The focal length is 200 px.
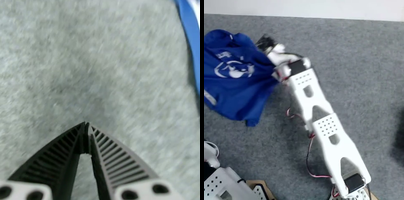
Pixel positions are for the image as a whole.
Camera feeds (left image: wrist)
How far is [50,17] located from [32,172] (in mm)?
139

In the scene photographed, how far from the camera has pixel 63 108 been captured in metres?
0.155

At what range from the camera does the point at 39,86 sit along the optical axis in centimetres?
15.6

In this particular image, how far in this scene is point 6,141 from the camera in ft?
0.460

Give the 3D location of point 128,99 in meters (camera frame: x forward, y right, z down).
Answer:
(0.168, 0.024, 0.000)

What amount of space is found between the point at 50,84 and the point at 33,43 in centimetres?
4.0

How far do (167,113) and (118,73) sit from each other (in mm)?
54

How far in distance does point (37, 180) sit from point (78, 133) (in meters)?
0.043

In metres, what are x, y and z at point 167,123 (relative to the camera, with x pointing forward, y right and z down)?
(0.168, 0.056, 0.020)

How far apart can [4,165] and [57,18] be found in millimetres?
128

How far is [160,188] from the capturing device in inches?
3.02

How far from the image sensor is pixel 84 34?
0.176 m

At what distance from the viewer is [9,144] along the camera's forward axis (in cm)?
14.0

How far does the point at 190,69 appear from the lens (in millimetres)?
186

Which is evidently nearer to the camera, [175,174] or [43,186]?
[43,186]

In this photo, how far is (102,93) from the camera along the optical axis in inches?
6.48

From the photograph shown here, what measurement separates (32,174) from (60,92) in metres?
0.083

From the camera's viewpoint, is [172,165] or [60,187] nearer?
[60,187]

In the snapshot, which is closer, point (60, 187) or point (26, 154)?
point (60, 187)

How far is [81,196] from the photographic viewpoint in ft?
0.450

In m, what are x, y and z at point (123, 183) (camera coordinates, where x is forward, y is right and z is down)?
(0.080, 0.009, 0.033)
